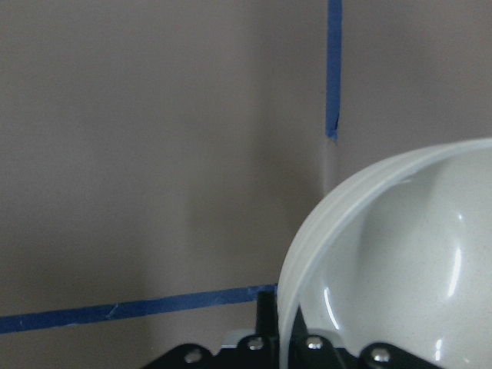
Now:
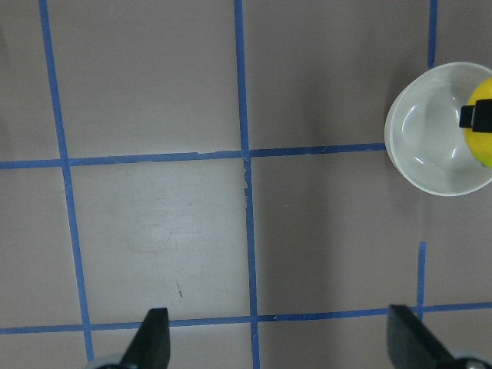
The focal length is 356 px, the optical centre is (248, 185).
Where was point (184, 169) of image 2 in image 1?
out of view
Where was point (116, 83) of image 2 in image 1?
out of view
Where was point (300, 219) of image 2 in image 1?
out of view
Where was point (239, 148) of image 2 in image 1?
out of view
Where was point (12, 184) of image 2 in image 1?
out of view
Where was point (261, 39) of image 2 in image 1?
out of view
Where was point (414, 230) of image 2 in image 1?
out of view
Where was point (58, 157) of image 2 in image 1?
out of view
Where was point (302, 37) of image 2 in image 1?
[44, 56]
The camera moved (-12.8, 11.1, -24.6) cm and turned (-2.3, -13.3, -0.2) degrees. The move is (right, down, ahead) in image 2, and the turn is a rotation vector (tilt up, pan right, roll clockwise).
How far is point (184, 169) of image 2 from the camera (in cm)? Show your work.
Same point in image 1: out of view, so can't triangulate
Estimated depth ≈ 47.1 cm
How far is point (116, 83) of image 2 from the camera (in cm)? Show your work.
Same point in image 1: out of view, so can't triangulate
Estimated depth ≈ 45.0 cm
